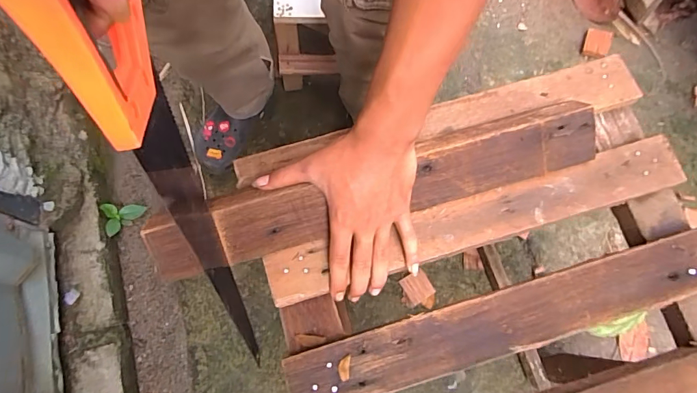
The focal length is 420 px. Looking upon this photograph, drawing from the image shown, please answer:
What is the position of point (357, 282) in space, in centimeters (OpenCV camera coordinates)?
(0.9, 8.4, 40.9)

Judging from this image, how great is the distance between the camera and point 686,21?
3.383 ft

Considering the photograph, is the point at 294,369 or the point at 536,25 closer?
the point at 294,369

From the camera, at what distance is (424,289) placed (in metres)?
0.840

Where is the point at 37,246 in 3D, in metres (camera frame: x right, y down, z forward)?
(-0.555, 0.089, 0.742)

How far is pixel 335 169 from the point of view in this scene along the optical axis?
1.233ft

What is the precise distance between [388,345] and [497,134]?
0.233 metres

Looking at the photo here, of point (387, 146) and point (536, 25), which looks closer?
point (387, 146)

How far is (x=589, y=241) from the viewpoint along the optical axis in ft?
2.870

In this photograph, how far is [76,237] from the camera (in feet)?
2.659

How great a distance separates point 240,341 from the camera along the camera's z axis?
32.16 inches

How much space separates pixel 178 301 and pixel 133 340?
11.0 centimetres

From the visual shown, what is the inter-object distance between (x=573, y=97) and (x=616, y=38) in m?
0.740

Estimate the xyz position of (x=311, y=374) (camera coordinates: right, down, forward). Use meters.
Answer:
(-0.035, 0.169, 0.395)

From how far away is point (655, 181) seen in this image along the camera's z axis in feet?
1.455

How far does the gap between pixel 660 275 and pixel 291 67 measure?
703mm

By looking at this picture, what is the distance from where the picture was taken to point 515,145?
1.387 ft

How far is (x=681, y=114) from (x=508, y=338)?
0.883 m

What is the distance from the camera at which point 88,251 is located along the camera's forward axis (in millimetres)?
806

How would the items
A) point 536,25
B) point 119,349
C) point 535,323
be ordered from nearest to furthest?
point 535,323
point 119,349
point 536,25

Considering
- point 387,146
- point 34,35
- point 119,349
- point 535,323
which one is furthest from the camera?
point 119,349

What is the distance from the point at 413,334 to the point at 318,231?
13.7cm
